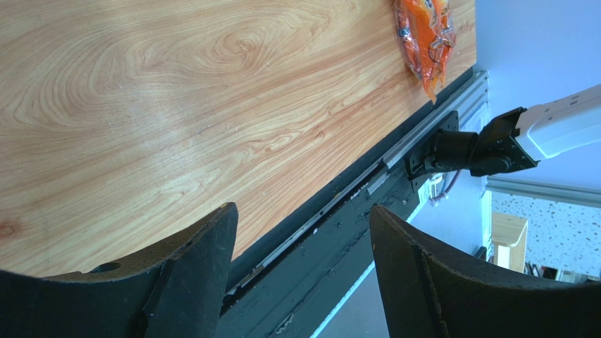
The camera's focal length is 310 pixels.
Question: Robot, is the orange pack at (424, 21) under 0.2 m from your finger tips?
Answer: no

